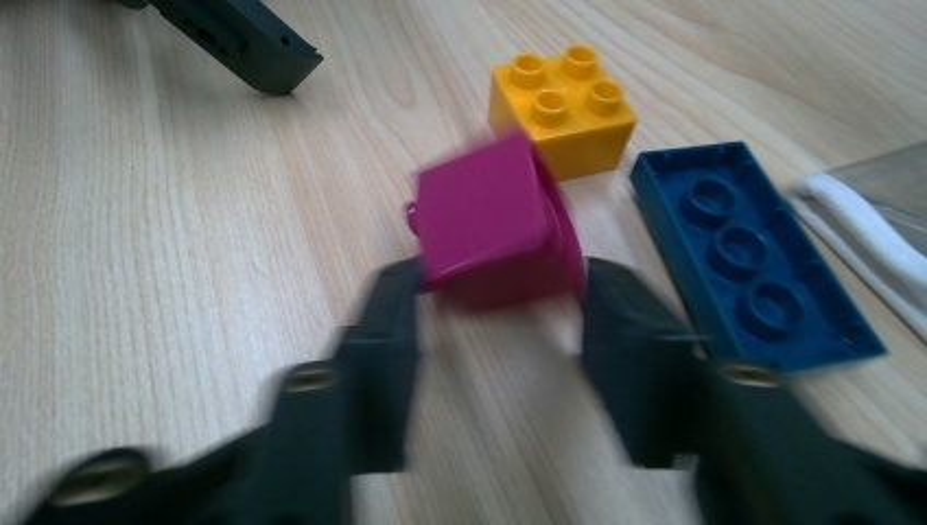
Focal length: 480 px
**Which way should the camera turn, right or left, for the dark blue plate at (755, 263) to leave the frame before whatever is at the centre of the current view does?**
Left.

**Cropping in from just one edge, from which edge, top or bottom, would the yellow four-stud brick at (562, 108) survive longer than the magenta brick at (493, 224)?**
Bottom.

